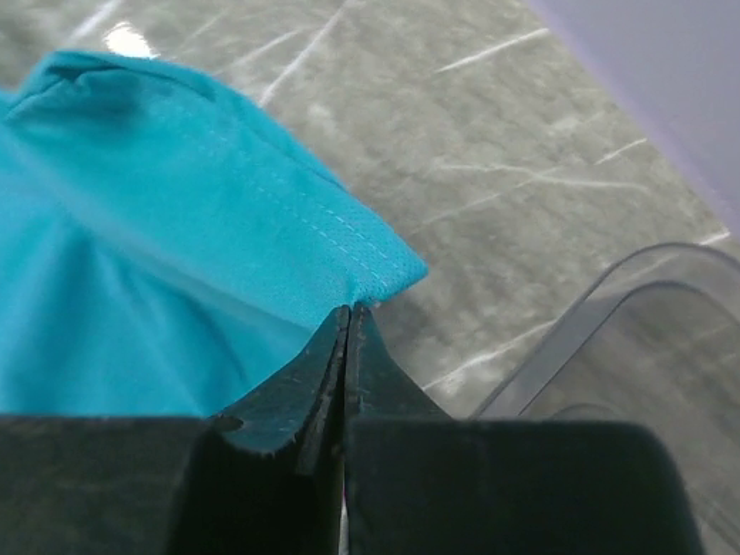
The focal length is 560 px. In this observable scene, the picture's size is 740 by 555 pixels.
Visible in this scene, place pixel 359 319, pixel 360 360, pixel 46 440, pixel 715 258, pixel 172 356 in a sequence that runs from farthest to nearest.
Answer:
pixel 172 356 > pixel 715 258 > pixel 359 319 > pixel 360 360 > pixel 46 440

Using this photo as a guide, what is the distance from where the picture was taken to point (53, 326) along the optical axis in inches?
11.01

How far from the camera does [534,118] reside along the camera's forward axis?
0.985 ft

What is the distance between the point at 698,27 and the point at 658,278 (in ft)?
0.593

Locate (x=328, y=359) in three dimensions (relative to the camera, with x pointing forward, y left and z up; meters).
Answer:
(0.107, 0.008, -0.015)

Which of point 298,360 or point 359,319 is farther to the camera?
point 359,319

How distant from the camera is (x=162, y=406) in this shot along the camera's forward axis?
28.2cm

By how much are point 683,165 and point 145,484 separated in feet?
1.102

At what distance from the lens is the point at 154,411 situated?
283 millimetres

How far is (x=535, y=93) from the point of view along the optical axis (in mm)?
301

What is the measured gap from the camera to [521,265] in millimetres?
298

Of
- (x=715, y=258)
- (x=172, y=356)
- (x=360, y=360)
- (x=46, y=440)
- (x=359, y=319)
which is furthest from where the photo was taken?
(x=172, y=356)

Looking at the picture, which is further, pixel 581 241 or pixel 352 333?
pixel 581 241

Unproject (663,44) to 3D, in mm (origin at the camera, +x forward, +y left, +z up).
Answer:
(303, -164, 129)

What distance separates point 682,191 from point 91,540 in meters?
0.335

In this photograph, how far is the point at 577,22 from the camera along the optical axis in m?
0.302

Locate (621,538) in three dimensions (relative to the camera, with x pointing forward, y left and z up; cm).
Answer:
(3.0, -1.3, -1.4)

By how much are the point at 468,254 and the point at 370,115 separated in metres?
0.091

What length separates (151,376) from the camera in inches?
11.10

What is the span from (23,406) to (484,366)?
0.234 meters

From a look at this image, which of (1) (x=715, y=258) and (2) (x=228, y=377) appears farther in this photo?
(2) (x=228, y=377)

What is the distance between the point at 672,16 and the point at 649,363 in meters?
0.193

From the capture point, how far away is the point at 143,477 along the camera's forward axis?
0.032 meters
